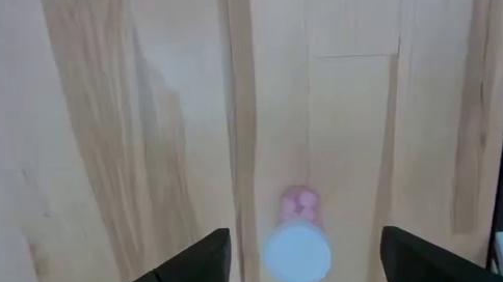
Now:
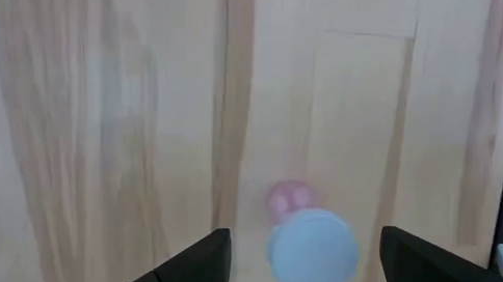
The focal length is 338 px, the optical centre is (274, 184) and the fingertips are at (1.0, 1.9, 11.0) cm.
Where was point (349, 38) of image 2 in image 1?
[338, 62]
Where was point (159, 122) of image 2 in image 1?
[187, 147]
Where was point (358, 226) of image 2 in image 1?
[358, 223]
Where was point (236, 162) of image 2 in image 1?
[250, 174]
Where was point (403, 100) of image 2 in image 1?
[392, 108]
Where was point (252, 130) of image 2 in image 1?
[260, 147]
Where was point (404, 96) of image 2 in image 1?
[393, 106]
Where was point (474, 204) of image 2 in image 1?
[469, 196]
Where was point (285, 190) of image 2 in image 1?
[292, 195]
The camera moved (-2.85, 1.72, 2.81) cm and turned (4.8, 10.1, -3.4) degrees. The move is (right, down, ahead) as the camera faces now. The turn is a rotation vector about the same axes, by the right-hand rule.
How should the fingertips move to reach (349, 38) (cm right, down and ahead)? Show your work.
Match in image 1: (338, 62)
Lens distortion: small
With the camera's turn undone = (338, 62) rotated by (-4.8, -10.1, 3.4) degrees = (283, 97)
Disparity in x = 283 - 349 = -66 px
Pixels from centre = 283 - 274 = 9 px
Depth = (focal length * move right - pixels from centre * move ahead) / disparity = (338 * (-2.85) - 9 * 2.81) / (-66) = (-963.3 - 25.29) / (-66) = -988.59 / (-66) = 15.0 cm
Right of the camera = (x - centre x) * depth / focal length = (349 - 274) * 15.0 / 338 = 3.3 cm
Down from the camera = (y - centre y) * depth / focal length = (38 - 184) * 15.0 / 338 = -6.5 cm
Offset = (right, down, depth) - fingertips = (3.3, -6.5, 15.0) - (1.0, 1.9, 11.0) = (2.3, -8.4, 4.0) cm
Between the fingers? no
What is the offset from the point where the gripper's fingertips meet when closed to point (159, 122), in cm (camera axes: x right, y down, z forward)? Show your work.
Match in image 1: (187, 147)
Lens distortion: small
With the camera's turn undone = (187, 147) rotated by (-4.8, -10.1, 3.4) degrees = (122, 167)
Disparity in y = 167 - 122 = 45 px
Pixels from centre = 167 - 184 = -17 px
Depth = (focal length * move down - pixels from centre * move ahead) / disparity = (338 * 1.72 - (-17) * 2.81) / 45 = (581.36 - (-47.77)) / 45 = 629.13 / 45 = 14.0 cm
Right of the camera = (x - centre x) * depth / focal length = (159 - 274) * 14.0 / 338 = -4.8 cm
Down from the camera = (y - centre y) * depth / focal length = (122 - 184) * 14.0 / 338 = -2.6 cm
Offset = (right, down, depth) - fingertips = (-4.8, -2.6, 14.0) - (1.0, 1.9, 11.0) = (-5.8, -4.5, 3.0) cm
Between the fingers? no
